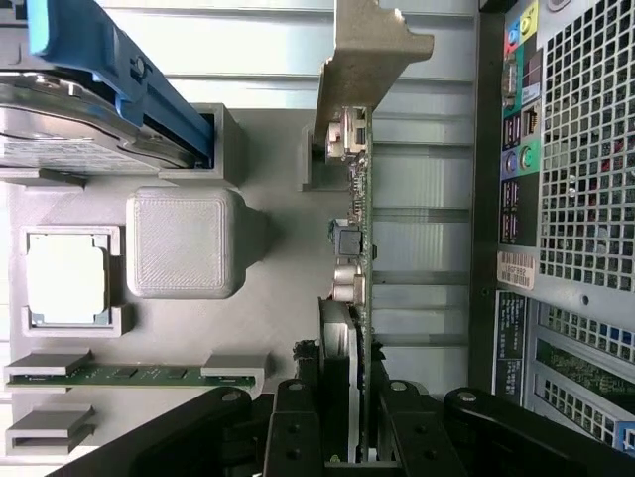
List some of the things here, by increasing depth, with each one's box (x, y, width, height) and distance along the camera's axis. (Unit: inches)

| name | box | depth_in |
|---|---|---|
| gray plastic box | [126, 187, 140, 112] | 3.8 |
| hard drive | [0, 71, 200, 104] | 4.4 |

